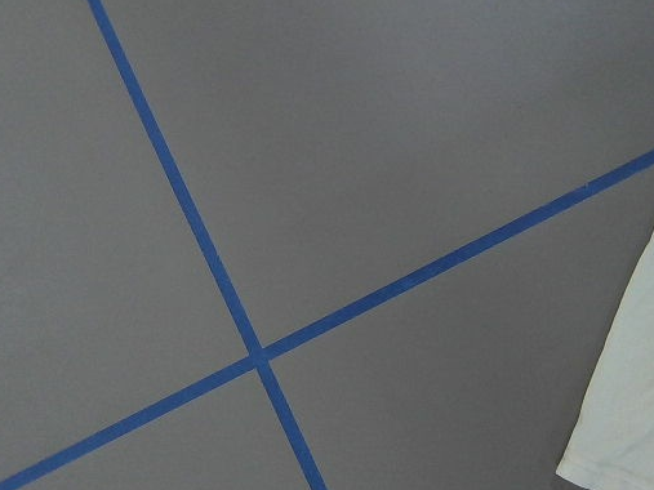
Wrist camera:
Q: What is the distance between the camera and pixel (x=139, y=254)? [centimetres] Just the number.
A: 45.3
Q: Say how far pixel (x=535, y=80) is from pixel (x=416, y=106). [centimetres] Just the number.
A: 9.3
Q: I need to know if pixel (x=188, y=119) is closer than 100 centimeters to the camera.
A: yes
